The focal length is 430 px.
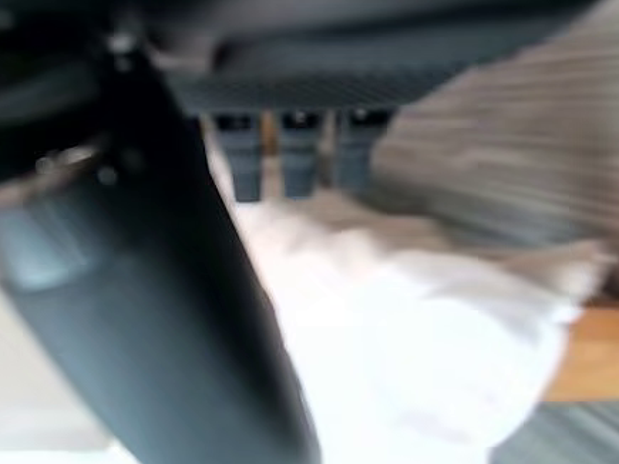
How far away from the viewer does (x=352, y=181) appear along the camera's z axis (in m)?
0.171

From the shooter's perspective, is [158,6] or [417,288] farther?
[417,288]

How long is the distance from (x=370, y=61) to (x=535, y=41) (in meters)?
0.022

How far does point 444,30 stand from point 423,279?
0.385 meters

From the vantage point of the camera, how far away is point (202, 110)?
0.088 metres

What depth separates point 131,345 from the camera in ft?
0.189

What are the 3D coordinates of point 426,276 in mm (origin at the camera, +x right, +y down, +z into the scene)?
(112, 43, 420)

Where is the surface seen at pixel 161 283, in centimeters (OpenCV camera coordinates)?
(-1.9, 0.7, 5.6)

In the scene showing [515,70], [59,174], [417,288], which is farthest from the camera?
[515,70]

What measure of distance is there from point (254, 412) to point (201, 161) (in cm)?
4.1

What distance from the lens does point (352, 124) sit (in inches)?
5.18

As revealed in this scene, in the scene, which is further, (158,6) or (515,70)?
(515,70)

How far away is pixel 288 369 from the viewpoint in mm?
78

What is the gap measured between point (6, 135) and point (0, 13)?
0.015m

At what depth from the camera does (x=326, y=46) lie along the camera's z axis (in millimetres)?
57

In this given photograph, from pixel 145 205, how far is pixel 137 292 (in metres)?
0.011

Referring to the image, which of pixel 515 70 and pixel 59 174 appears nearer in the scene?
pixel 59 174

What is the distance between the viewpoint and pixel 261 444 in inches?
2.88

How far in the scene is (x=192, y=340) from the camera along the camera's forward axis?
0.198 ft

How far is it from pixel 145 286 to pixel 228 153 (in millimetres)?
96

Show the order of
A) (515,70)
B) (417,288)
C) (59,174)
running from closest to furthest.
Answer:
(59,174) < (417,288) < (515,70)

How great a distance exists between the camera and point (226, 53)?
0.060 metres

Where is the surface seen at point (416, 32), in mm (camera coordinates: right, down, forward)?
(14, -26, 54)
